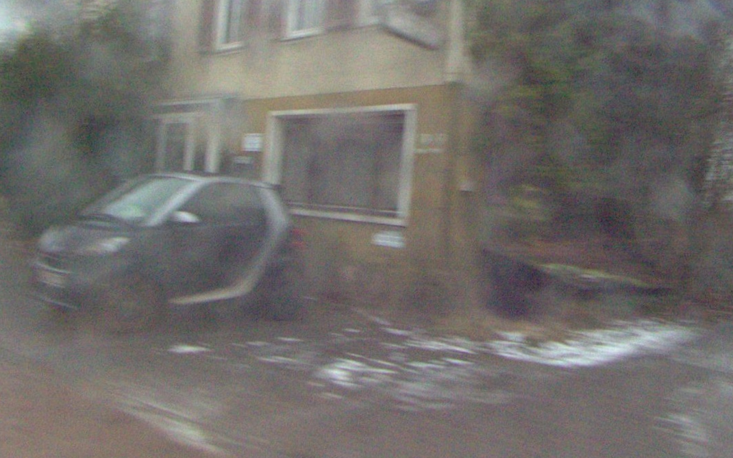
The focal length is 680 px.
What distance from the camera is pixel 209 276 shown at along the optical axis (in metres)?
6.94

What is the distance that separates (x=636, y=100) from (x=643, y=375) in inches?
225

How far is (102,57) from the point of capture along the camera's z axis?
1246 cm

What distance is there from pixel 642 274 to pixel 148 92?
33.4ft

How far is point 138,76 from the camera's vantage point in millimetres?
12227

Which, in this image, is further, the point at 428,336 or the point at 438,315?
the point at 438,315

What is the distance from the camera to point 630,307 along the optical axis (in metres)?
8.94

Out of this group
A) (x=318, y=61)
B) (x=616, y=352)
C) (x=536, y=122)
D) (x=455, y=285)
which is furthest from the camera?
(x=318, y=61)

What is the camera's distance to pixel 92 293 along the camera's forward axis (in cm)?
614

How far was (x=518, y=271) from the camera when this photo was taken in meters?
9.87

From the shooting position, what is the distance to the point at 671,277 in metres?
10.8

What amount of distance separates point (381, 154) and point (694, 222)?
5329 mm

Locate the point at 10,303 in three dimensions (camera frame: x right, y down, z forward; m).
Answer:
(-3.75, 0.76, 7.37)

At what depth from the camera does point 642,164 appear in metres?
10.7

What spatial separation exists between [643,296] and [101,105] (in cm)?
973

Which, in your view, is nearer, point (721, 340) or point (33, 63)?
point (721, 340)

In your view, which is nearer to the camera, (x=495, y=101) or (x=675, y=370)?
(x=675, y=370)

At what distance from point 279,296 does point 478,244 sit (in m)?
2.91

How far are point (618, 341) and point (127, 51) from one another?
31.6 feet

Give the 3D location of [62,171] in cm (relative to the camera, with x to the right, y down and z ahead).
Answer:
(-543, -99, 1246)

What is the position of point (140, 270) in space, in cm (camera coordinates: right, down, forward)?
(-211, 38, 648)

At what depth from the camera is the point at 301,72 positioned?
10.9 metres

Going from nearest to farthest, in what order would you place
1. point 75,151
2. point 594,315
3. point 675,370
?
point 675,370 → point 594,315 → point 75,151
